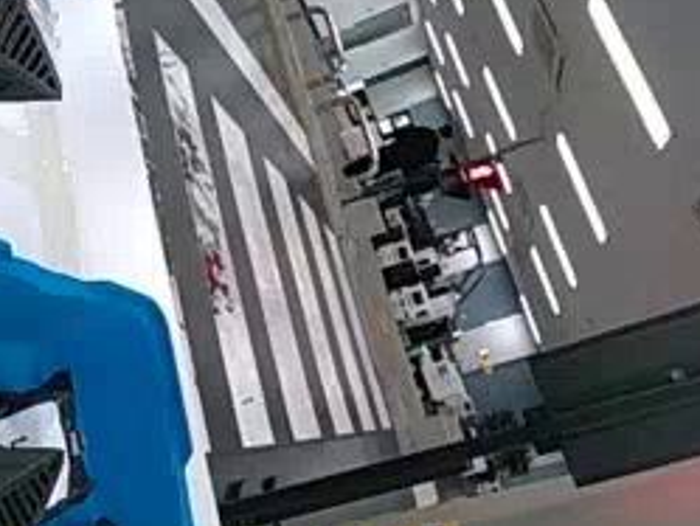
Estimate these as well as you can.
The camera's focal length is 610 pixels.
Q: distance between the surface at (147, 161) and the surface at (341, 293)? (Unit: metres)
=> It comes to 3.66 m.
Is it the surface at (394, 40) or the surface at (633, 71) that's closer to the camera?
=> Should be the surface at (633, 71).
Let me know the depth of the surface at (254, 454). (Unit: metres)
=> Close to 2.68 m.
